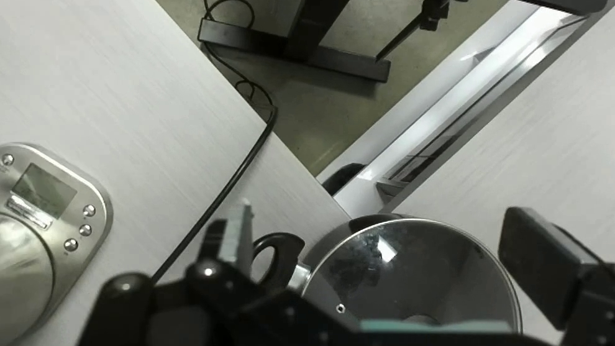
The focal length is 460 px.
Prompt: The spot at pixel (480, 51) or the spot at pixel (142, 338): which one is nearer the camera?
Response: spot at pixel (142, 338)

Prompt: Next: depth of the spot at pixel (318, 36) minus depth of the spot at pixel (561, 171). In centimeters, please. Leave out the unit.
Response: 53.3

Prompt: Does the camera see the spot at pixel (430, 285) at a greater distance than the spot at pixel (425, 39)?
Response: No.

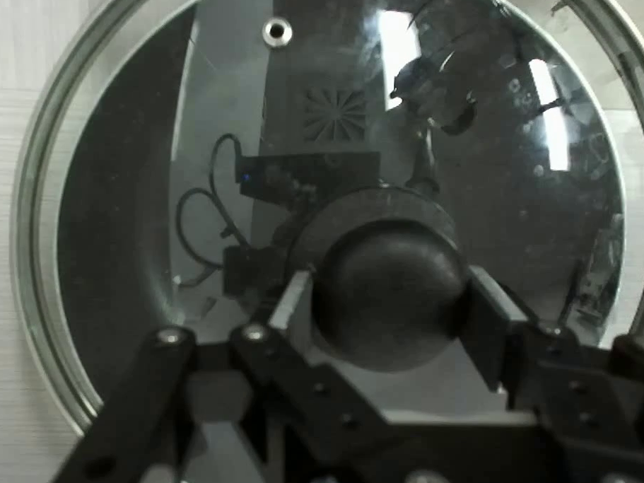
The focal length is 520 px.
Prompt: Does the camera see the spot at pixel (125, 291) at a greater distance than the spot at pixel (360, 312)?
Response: Yes.

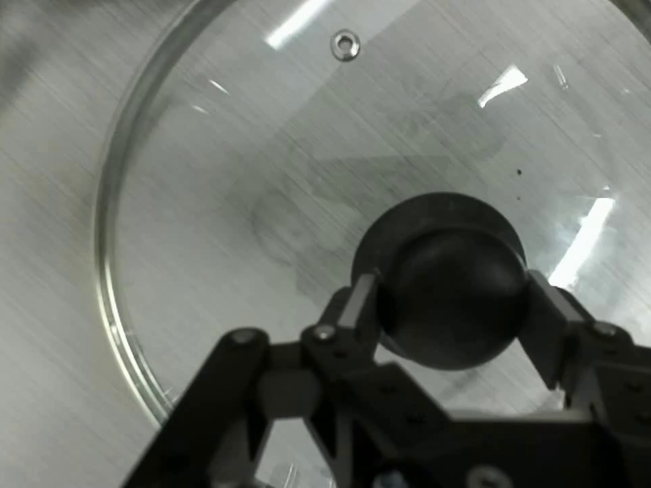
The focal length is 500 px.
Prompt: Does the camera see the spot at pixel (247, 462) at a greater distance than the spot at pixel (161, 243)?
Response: No.

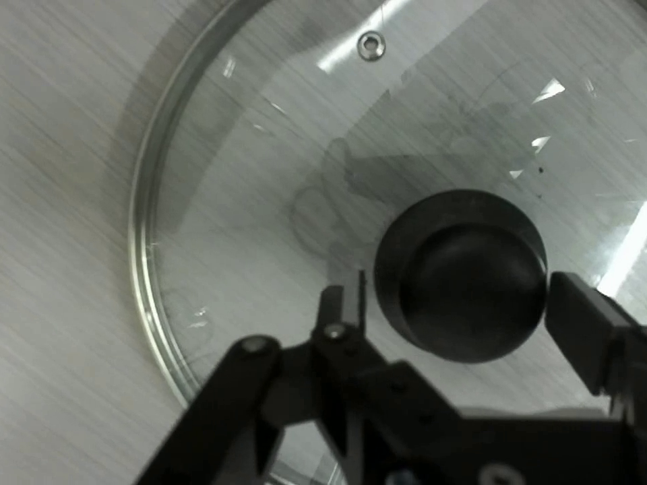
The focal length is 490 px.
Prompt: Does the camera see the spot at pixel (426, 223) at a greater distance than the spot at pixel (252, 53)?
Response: No.

